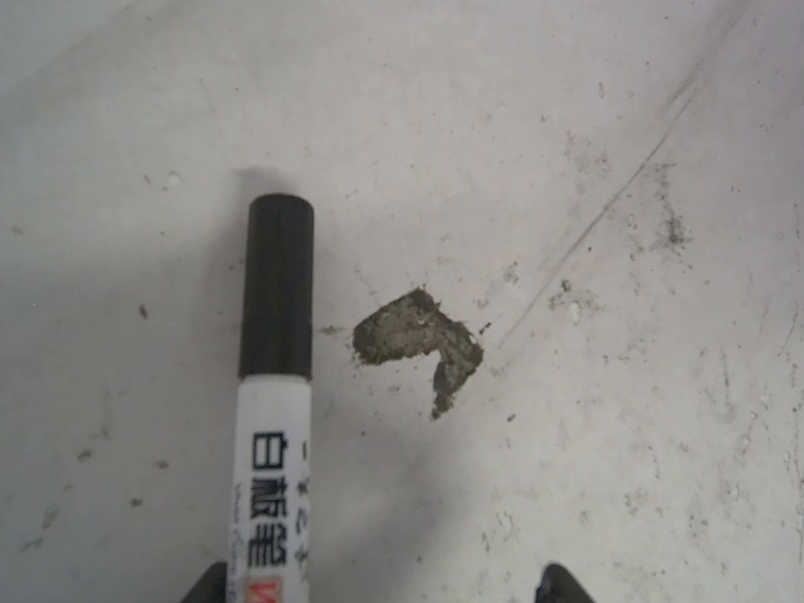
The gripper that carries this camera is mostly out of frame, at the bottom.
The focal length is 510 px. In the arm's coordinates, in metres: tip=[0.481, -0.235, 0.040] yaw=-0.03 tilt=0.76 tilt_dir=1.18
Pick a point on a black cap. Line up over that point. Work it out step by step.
Black cap: at (277, 329)
Spot straight below the gripper: (365, 579)
Gap right in the picture: about -0.022 m
Gap up in the picture: about 0.045 m
Picture right, in the arm's axes = (cos(yaw), sin(yaw)) = (cos(-0.03), sin(-0.03)) = (1.000, -0.030)
Picture up, in the arm's axes = (-sin(yaw), cos(yaw)) = (0.030, 1.000)
Move = gap right * picture right + gap up * picture up = -0.022 * (1.000, -0.030) + 0.045 * (0.030, 1.000) = (-0.021, 0.046) m
Goal = tip + move = (0.481, -0.235) + (-0.021, 0.046) = (0.460, -0.189) m
Distance to move = sqrt((-0.021)^2 + 0.046^2) = 0.051 m
Lined up before moving (within 0.02 m)? 0.051 >= 0.02, so no
